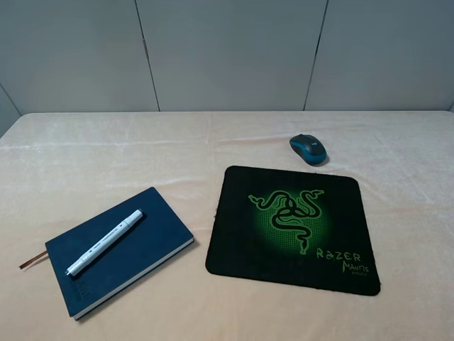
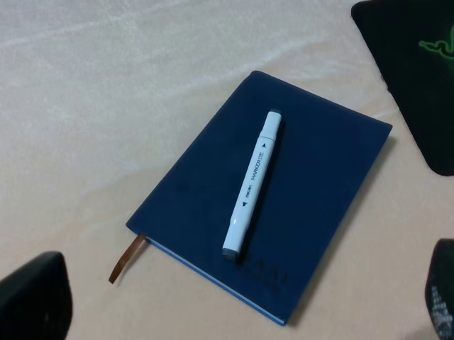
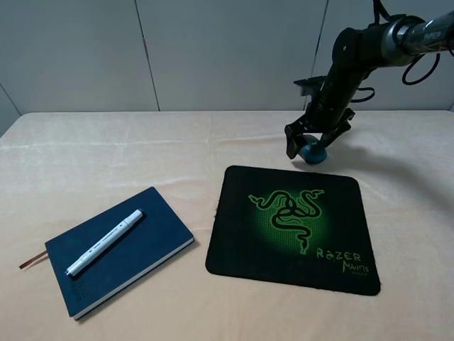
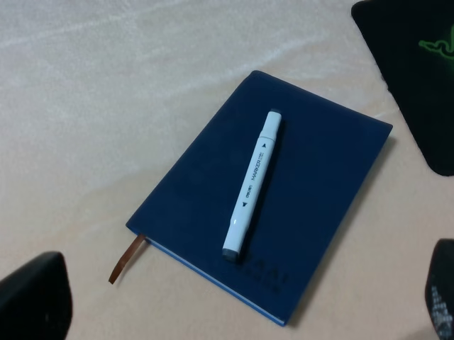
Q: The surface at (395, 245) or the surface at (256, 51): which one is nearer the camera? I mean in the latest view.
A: the surface at (395, 245)
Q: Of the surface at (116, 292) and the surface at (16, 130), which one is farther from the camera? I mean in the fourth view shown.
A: the surface at (16, 130)
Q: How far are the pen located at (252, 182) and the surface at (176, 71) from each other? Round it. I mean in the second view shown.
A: 7 inches
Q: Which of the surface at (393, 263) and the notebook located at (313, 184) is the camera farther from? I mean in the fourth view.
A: the notebook located at (313, 184)
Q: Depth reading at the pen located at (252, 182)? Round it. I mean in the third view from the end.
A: 14 inches
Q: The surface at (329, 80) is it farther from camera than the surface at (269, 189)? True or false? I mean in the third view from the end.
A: true
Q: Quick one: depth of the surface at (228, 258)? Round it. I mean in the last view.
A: 13 inches
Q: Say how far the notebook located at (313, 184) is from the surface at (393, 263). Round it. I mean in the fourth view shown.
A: 10 inches
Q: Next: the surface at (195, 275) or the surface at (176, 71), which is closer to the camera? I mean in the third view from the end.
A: the surface at (195, 275)
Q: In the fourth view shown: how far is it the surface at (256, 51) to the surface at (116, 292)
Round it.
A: 11 inches
